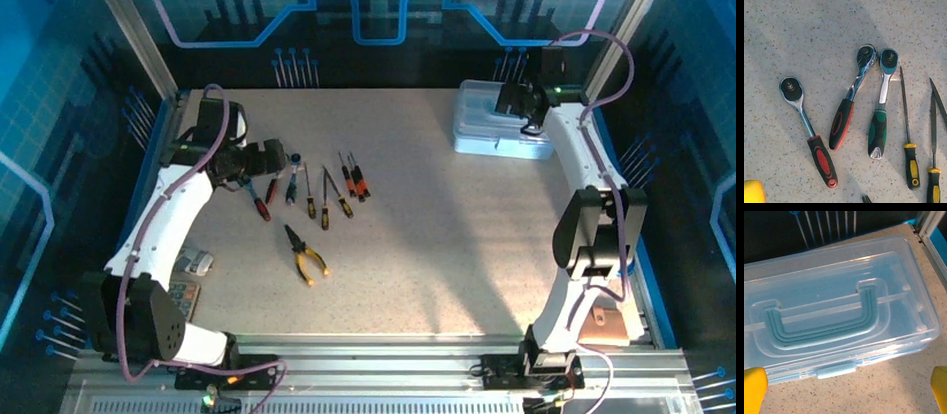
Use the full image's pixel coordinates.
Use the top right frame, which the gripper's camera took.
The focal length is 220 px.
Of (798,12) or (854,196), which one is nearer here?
(854,196)

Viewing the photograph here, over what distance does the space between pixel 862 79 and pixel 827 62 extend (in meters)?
0.056

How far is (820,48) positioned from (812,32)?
2.5 cm

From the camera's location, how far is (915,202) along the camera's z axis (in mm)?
276

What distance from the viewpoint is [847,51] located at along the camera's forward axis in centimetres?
31.1

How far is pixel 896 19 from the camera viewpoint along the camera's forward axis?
327mm

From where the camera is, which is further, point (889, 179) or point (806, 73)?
point (806, 73)

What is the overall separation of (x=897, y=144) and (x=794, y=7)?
0.789 ft

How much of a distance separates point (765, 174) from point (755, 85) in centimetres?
11.4

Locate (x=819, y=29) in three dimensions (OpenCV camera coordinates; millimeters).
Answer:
(-36, -102, 315)

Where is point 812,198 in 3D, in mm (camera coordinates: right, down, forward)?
(-42, 123, 269)

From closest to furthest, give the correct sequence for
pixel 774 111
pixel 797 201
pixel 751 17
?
pixel 797 201
pixel 774 111
pixel 751 17

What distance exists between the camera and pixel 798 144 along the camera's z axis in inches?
11.10

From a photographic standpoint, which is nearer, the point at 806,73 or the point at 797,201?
the point at 797,201

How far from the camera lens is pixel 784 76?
0.298 m

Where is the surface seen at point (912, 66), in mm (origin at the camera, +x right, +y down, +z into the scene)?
(100, -52, 314)

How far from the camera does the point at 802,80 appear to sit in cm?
29.9

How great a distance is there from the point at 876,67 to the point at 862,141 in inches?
4.21

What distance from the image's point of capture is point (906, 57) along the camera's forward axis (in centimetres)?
31.6

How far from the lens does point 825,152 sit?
26.7 cm

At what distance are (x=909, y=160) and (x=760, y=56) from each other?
0.242 metres

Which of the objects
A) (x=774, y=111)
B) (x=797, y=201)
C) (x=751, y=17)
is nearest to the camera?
(x=797, y=201)

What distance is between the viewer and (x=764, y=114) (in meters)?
0.287
